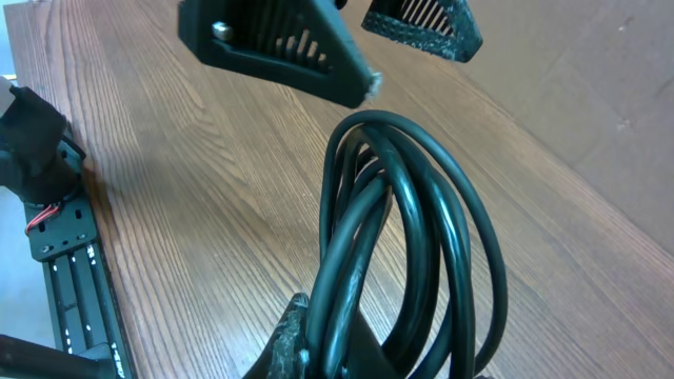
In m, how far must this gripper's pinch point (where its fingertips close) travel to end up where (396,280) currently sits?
0.39

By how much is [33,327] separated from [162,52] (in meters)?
0.54

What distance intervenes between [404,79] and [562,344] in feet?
1.78

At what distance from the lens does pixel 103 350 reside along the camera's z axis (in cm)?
35.7

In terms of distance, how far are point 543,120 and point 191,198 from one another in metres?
0.65

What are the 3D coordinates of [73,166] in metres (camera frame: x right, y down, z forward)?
(-0.355, -0.028, 0.461)

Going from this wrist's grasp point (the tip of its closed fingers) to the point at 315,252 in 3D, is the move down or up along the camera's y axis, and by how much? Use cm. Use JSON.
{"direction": "down", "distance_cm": 5.5}

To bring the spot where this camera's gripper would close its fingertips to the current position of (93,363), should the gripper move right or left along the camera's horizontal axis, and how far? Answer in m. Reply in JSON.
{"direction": "left", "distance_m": 0.242}

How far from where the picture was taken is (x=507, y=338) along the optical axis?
1.431ft

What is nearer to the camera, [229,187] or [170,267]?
[170,267]

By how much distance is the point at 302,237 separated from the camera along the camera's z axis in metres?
0.49

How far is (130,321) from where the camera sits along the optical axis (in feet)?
1.30

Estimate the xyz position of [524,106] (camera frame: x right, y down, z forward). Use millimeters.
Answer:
(381, -161, 676)

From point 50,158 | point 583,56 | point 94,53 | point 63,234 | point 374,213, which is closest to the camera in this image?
point 374,213

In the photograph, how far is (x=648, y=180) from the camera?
534 mm

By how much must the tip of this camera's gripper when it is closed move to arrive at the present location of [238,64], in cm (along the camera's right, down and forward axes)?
(-3.9, -8.5, 4.4)

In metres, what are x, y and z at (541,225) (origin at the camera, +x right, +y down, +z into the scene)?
(0.335, 0.061, 0.546)

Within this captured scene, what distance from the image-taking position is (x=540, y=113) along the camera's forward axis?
0.65 m

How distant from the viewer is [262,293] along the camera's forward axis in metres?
0.43

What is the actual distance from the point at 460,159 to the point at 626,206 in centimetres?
28.3

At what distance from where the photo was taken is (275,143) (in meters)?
0.59

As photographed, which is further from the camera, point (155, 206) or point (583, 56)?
point (583, 56)

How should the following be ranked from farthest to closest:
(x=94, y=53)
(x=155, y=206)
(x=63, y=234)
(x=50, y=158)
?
(x=94, y=53)
(x=155, y=206)
(x=63, y=234)
(x=50, y=158)

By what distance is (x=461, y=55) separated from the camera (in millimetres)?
184

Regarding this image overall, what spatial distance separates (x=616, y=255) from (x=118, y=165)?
789mm

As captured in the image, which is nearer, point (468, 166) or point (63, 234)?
point (63, 234)
